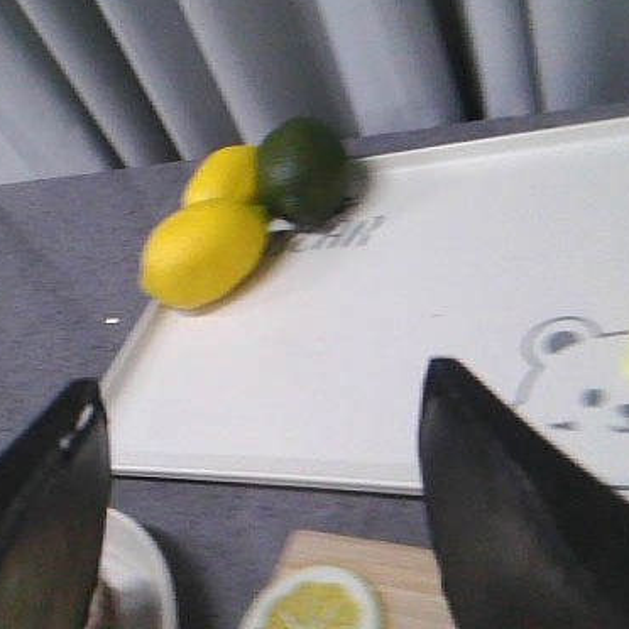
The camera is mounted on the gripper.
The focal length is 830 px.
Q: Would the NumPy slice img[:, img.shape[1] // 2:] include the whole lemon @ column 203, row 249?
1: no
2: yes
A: 1
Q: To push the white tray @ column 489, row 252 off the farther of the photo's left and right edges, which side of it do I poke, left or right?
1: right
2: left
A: 1
